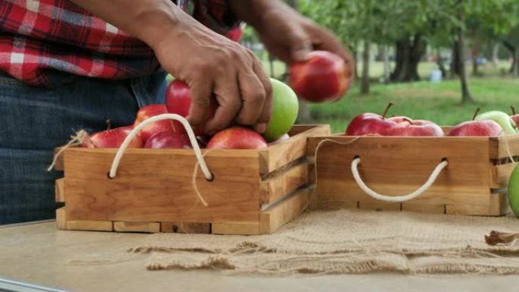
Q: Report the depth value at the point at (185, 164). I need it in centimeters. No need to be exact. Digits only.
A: 137
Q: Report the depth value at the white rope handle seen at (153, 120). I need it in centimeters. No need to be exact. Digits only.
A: 136
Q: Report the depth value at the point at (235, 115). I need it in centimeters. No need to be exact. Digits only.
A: 138
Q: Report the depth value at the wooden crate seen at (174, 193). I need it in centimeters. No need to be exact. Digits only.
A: 138
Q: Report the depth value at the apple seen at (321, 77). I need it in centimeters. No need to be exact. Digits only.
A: 159
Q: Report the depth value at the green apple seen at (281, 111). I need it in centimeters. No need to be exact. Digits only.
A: 148
